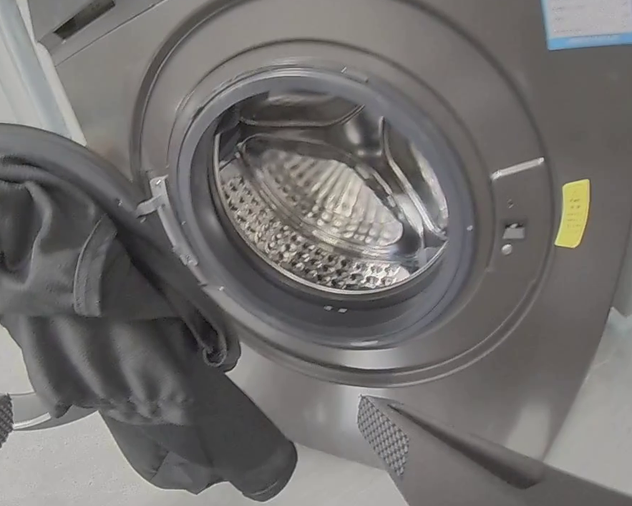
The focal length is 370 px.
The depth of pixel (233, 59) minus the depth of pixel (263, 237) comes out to -27 centimeters.
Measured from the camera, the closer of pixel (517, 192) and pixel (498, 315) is pixel (517, 192).
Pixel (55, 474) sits 62 centimeters from the camera.
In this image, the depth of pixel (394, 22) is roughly 25 centimeters.
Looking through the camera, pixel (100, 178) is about 37 centimeters away.
